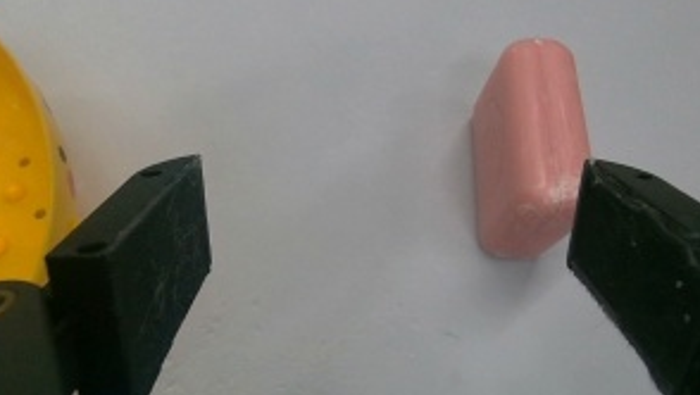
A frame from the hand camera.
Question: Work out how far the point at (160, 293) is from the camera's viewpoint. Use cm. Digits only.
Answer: 8.6

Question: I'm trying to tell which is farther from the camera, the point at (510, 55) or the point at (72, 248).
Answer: point at (510, 55)

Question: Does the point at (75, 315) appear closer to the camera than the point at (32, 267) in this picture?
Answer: yes

